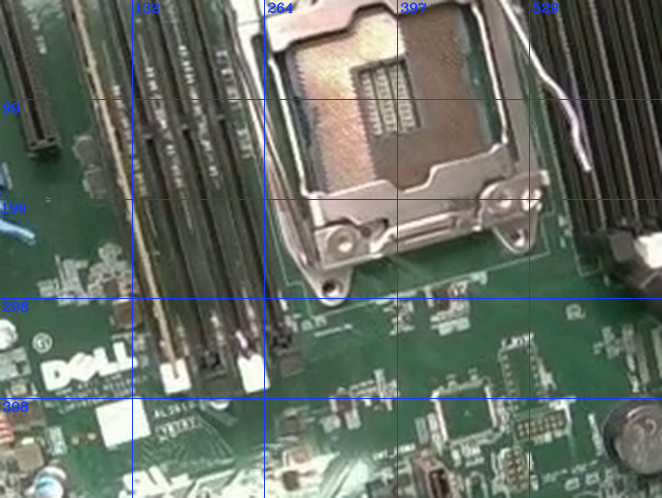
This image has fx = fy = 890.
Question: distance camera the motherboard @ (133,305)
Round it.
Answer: 24 cm.

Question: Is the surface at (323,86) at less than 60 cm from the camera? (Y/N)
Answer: Y.

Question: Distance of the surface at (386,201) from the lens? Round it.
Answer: 25 cm.

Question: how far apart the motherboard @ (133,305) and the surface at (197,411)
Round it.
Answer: 4 cm.

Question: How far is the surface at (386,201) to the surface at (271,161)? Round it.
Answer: 3 cm.

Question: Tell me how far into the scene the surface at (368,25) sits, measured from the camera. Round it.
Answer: 25 cm.

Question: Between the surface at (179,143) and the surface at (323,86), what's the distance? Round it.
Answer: 4 cm.

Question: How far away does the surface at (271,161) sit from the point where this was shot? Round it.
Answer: 25 cm.

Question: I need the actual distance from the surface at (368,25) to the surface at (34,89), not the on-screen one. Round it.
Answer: 9 cm.

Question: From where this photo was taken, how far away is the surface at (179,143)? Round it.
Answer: 24 cm.

